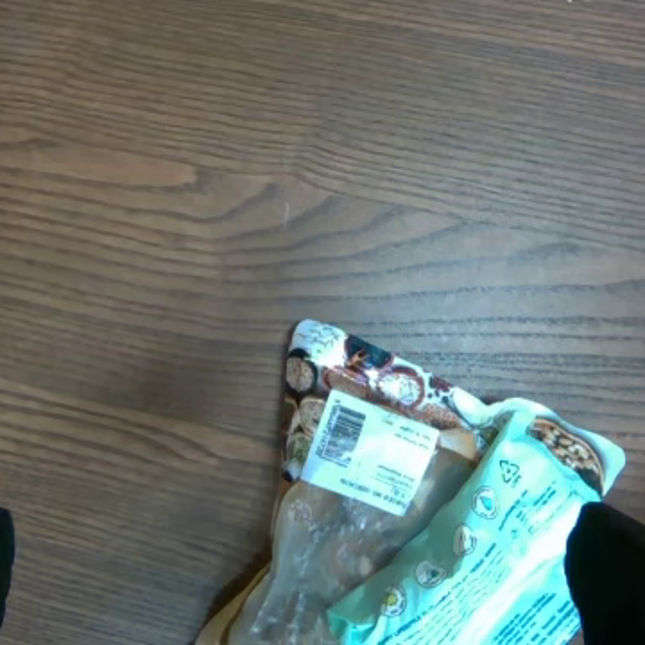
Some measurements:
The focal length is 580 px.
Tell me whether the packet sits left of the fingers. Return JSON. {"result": false}
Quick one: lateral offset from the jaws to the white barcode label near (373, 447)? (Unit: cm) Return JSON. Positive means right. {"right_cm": 3.8}
